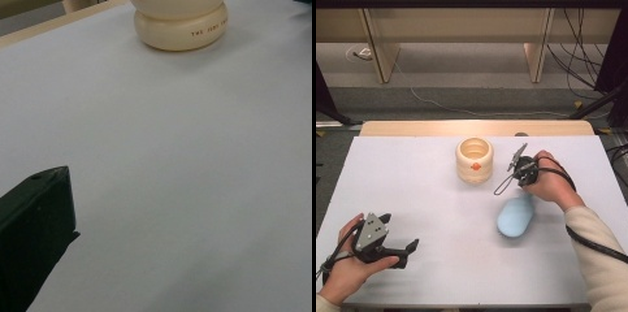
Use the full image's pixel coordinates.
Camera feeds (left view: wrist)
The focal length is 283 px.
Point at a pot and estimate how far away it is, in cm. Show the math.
Pixel: (181, 22)
Edge pixels: (135, 26), (225, 26)
Size in the image = 225 - 135 = 90 px
Real size ~ 9.5 cm
Distance from the camera = focal length * real size / size in the image = 283 * 9.5 / 90 = 29.9 cm
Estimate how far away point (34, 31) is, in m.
0.41
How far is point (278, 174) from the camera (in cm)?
18.4
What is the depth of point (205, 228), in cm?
16.3
